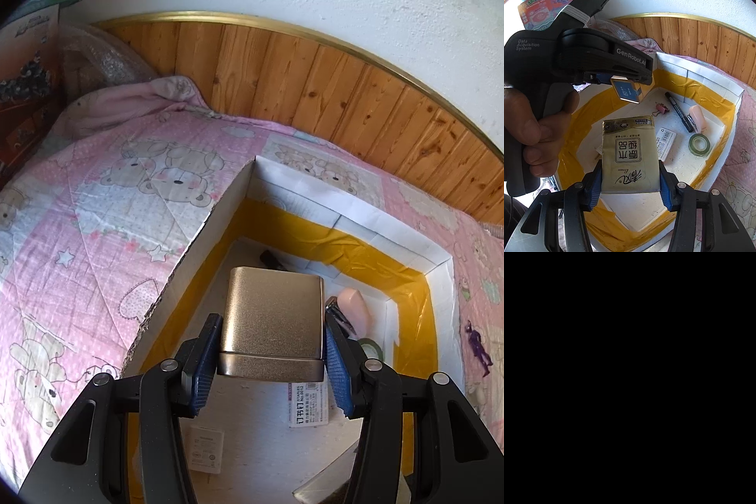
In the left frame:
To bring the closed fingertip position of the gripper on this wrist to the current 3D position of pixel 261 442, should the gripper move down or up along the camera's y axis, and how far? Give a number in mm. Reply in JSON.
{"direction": "down", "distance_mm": 141}

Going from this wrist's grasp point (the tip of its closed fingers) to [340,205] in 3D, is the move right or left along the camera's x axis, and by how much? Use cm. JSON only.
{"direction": "right", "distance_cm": 6.8}

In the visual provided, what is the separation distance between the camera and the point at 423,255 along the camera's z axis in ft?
0.651

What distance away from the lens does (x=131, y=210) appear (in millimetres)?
288

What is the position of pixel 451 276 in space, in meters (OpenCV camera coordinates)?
(0.196, 0.024, 0.174)

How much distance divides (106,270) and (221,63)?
428mm

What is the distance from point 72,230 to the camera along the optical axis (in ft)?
0.830

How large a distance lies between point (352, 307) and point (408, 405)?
0.177 metres

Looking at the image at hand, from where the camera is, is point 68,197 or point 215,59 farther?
point 215,59

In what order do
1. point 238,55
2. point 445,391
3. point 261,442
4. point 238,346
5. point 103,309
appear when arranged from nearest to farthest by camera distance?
point 445,391, point 238,346, point 261,442, point 103,309, point 238,55

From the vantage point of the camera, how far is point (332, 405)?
0.656 feet

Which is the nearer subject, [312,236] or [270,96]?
[312,236]

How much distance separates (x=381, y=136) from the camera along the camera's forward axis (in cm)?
42.3

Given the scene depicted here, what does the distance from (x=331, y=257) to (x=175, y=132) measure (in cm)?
36.0

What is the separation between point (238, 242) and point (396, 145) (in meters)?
0.436

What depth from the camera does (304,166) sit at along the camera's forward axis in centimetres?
40.8

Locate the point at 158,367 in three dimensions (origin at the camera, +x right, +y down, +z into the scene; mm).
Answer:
(-34, 41, 75)

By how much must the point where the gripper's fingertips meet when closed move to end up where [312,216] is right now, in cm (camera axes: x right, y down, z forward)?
(4.7, -7.0, 8.6)

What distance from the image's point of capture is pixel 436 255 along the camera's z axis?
0.192m

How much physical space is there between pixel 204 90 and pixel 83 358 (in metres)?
0.519

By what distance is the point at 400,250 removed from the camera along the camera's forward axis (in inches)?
8.16

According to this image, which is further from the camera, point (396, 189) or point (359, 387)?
point (396, 189)

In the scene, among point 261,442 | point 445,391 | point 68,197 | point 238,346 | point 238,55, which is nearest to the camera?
point 445,391

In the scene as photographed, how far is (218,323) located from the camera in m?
0.107

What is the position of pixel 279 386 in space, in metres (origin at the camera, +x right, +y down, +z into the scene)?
(0.025, 0.132, 0.207)

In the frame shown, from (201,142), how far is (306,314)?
38.5 centimetres

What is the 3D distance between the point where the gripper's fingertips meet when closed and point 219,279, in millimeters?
133
